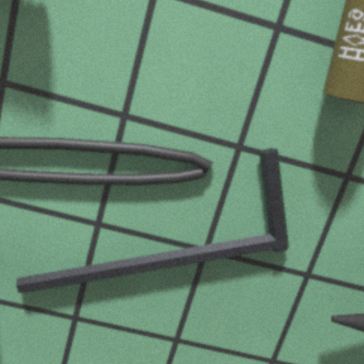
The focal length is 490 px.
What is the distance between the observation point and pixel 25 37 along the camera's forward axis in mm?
116

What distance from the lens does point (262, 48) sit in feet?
0.39

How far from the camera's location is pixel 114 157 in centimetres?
12.5

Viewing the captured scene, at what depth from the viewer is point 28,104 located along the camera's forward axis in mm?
120

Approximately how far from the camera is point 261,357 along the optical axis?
0.474ft
